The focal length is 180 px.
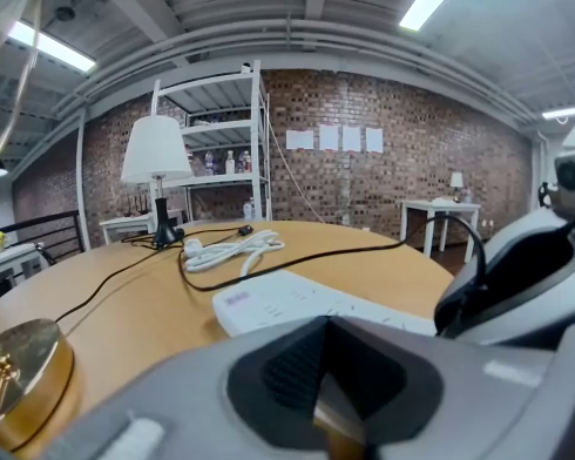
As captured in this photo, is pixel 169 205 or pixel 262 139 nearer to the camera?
pixel 262 139

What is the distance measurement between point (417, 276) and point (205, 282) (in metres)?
0.31

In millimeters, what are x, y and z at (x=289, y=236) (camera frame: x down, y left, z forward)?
(18, -5, 491)

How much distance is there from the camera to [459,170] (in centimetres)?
166.6

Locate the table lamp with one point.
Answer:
[157, 150]

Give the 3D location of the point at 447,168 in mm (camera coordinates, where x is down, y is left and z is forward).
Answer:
(-847, -2086, 1678)

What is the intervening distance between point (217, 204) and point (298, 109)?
130.8cm

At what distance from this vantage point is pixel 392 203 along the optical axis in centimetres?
182.6

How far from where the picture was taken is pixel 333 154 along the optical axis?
5.676ft

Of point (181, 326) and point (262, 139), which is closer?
point (181, 326)

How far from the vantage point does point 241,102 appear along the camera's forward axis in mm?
1531

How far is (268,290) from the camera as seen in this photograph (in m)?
0.17

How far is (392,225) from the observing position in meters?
1.89

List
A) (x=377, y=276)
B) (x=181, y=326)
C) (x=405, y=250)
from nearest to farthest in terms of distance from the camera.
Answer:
(x=181, y=326) → (x=377, y=276) → (x=405, y=250)

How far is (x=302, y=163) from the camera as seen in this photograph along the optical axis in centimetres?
176.6

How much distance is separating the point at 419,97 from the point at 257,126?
2.07 meters

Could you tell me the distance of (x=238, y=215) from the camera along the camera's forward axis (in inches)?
73.45

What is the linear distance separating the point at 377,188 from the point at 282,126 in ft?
4.07
